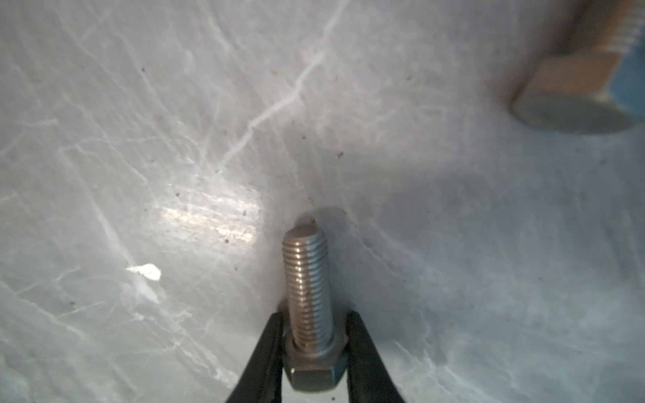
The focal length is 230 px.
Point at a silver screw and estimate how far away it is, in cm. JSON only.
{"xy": [305, 241], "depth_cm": 7.4}
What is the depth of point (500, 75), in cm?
7.0
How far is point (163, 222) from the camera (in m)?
0.09
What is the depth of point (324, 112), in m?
0.07
